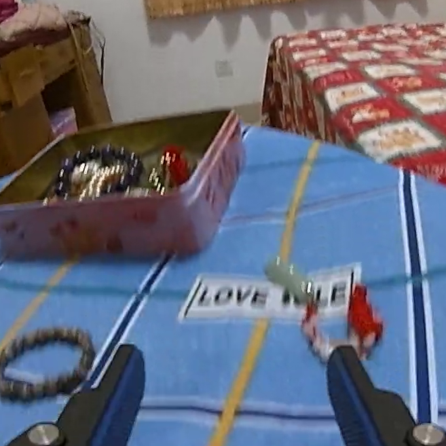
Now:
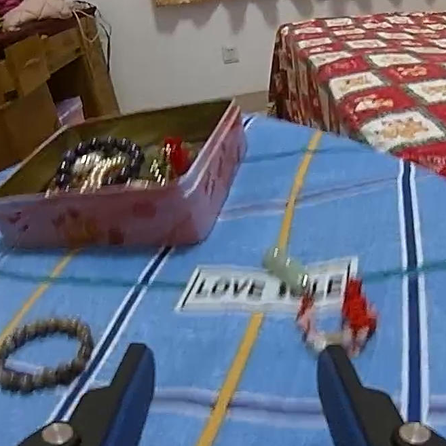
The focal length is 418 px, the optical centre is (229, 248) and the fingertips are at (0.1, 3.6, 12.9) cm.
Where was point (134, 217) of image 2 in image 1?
[134, 225]
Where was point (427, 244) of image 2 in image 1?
[429, 251]
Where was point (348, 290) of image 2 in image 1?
[353, 297]
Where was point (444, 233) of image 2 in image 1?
out of view
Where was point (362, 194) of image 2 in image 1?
[363, 202]
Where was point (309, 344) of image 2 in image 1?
[315, 351]
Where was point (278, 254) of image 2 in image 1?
[281, 262]
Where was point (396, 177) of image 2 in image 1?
[397, 185]
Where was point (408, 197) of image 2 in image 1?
[409, 205]
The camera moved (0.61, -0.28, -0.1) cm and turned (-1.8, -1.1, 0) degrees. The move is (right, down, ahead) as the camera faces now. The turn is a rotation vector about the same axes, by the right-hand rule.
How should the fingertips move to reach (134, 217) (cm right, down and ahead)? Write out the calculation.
Match in image 1: (134, 225)
Lens distortion: small
With the camera's turn undone = (134, 225) rotated by (1.8, 1.1, 0) degrees = (142, 212)
Parallax in x = 142 - 134 = 8 px, too small to triangulate
Depth: about 27.4 cm
Right of the camera = (x - centre x) * depth / focal length = (134 - 229) * 27.4 / 418 = -6.2 cm
Down from the camera = (y - centre y) * depth / focal length = (217 - 248) * 27.4 / 418 = -2.0 cm
From the fingertips = (right, down, depth) - fingertips = (-6.2, -2.0, 27.4) - (0.1, 3.6, 12.9) = (-6.3, -5.6, 14.5) cm
Would the fingertips close on that exact spot? no
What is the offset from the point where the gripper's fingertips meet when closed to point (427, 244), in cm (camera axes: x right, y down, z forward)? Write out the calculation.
Match in image 1: (429, 251)
Lens distortion: too large to triangulate
Depth: about 20.0 cm
Right of the camera: about 10.3 cm
Down from the camera: about -0.2 cm
From the fingertips = (right, down, depth) - fingertips = (10.3, -0.2, 20.0) - (0.1, 3.6, 12.9) = (10.2, -3.8, 7.1) cm
Would the fingertips close on that exact spot? no
